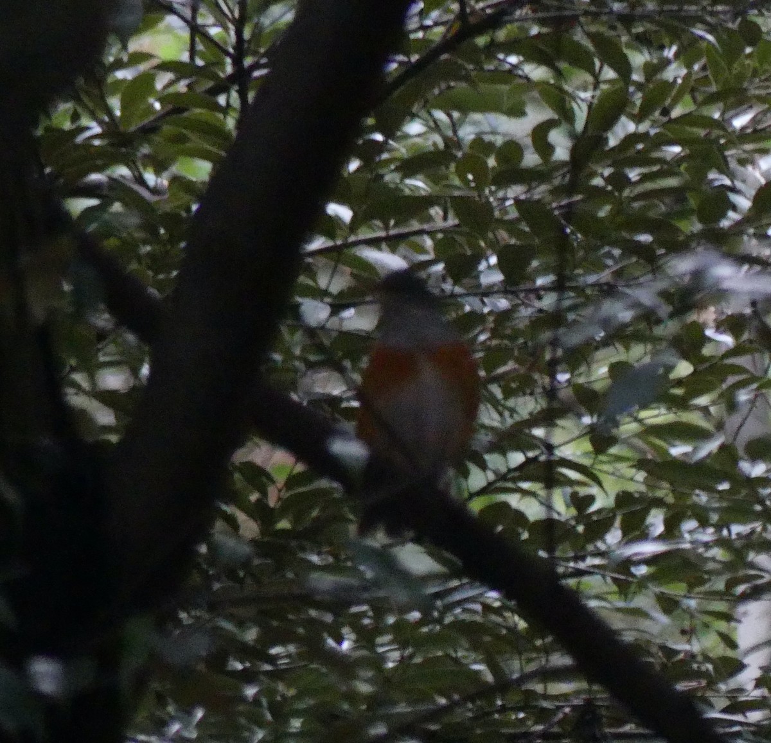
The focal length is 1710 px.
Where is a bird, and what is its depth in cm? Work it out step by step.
Position in the image: (412, 400)
Edge pixels: (398, 532), (423, 282)
Size in pixels = sqrt((423 - 398)**2 + (532 - 282)**2) = 251 px
Physical size ~ 20.7 cm
Depth = focal length * physical size / size in pixels = 1710 * 20.7 / 251 = 141.0 cm
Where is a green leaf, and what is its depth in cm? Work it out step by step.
Position in the image: (137, 100)
Edge pixels: (126, 129), (148, 72)
Size in pixels = sqrt((148 - 126)**2 + (129 - 72)**2) = 61 px
Physical size ~ 4.7 cm
Depth = focal length * physical size / size in pixels = 1710 * 4.7 / 61 = 131.8 cm
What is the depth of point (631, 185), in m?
1.260
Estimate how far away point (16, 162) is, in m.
0.830
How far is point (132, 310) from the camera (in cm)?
98.5
